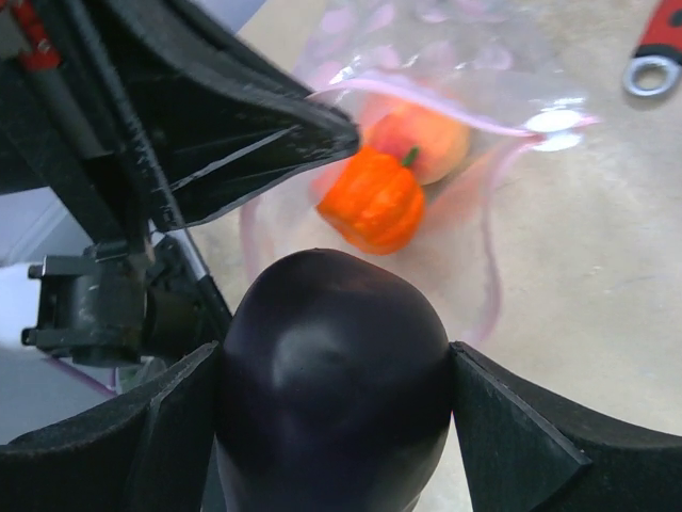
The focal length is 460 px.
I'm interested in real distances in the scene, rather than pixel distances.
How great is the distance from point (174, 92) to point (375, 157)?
20.9cm

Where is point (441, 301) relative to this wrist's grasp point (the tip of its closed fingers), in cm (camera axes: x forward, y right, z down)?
(20.9, 7.9, 0.7)

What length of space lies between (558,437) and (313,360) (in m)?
0.062

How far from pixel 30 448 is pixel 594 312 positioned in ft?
1.082

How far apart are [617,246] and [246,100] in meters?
0.273

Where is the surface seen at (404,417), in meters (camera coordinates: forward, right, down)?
(0.114, 0.016, 0.040)

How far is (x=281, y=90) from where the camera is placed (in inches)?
6.24

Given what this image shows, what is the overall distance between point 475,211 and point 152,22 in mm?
287

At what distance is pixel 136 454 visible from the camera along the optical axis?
71 mm

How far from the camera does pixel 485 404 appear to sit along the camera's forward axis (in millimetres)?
95

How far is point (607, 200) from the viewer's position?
0.318 meters

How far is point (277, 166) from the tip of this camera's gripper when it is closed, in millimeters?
76

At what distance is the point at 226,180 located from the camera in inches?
7.00

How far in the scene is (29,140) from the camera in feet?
0.377

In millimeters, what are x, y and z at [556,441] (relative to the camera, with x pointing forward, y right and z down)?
(62, 29, 25)

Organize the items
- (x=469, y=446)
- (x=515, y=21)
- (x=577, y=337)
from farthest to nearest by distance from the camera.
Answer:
(x=515, y=21) > (x=577, y=337) > (x=469, y=446)

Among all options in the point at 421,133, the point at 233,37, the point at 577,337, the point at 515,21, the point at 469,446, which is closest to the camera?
the point at 469,446

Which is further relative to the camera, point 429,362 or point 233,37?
point 233,37

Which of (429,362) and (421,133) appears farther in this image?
(421,133)

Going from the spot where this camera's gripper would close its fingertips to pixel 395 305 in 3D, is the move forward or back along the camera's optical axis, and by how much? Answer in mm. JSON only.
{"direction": "back", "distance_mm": 21}

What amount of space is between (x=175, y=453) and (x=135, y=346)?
29.9 cm

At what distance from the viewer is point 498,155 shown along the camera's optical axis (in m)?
0.360

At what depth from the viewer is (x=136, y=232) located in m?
0.159

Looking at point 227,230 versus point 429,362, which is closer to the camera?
point 429,362

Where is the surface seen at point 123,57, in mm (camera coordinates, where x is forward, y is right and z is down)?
(123, -58, -53)

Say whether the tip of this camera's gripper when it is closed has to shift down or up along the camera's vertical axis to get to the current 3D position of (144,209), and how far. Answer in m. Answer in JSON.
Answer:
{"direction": "up", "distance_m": 0.045}

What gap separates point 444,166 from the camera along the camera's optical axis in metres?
0.352
